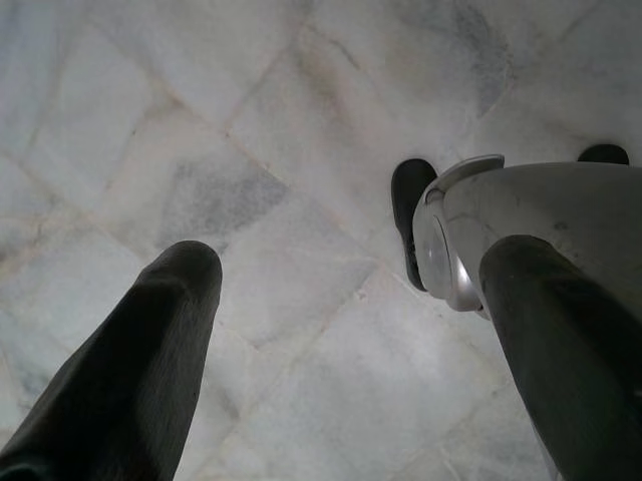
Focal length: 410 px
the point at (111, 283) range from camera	66.9 centimeters.
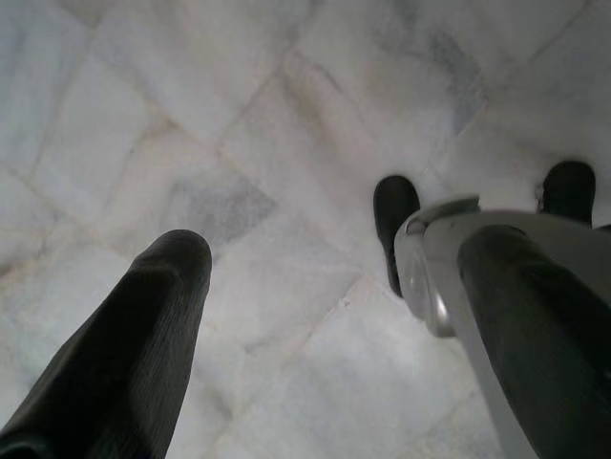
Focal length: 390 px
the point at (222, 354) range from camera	66.8 centimeters.
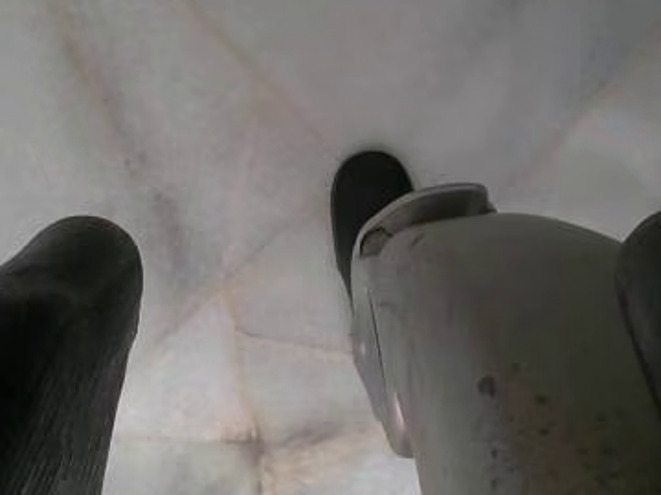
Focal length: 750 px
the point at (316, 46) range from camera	57.2 centimeters.
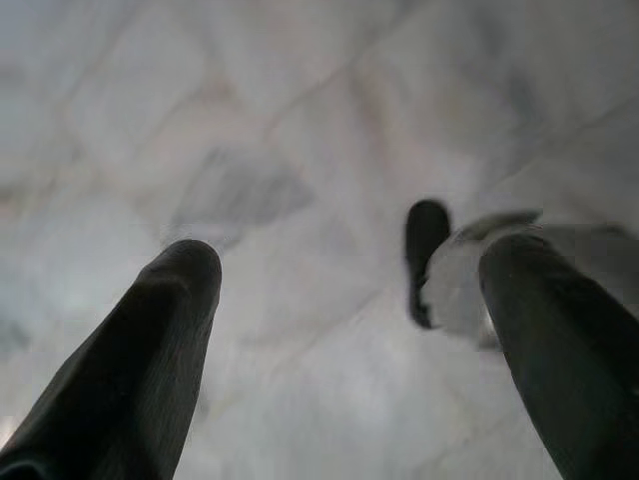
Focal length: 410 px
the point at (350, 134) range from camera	60.5 centimeters.
